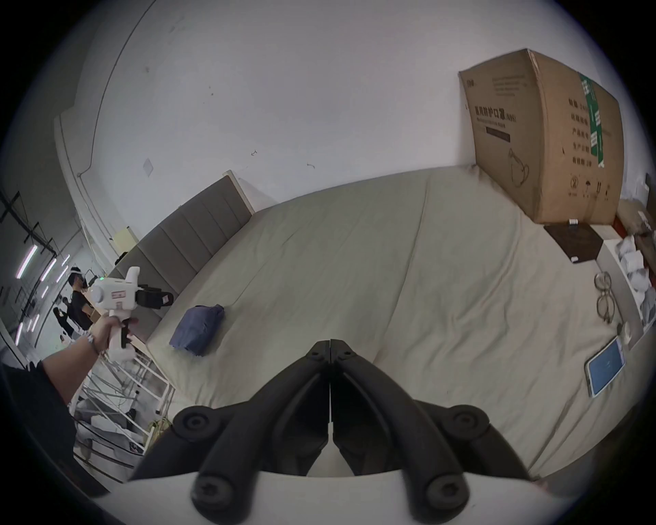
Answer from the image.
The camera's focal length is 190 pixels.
Prompt: Can you tell how much farther the camera is from the spot at x=367, y=356 than from the spot at x=343, y=418? Tell me briefly.
Response: The spot at x=367, y=356 is farther by 235 mm.

Prompt: Which is at less depth: the spot at x=205, y=250 or the spot at x=205, y=166? Tell me briefly.
Response: Going with the spot at x=205, y=250.

Prompt: Could you check if the spot at x=357, y=252 is closer to the camera than 1300 mm? Answer yes or no.
Response: Yes

Prompt: Which of these is closer to the viewer: the spot at x=476, y=272 or the spot at x=437, y=357? Tell me briefly.
Response: The spot at x=437, y=357 is nearer.

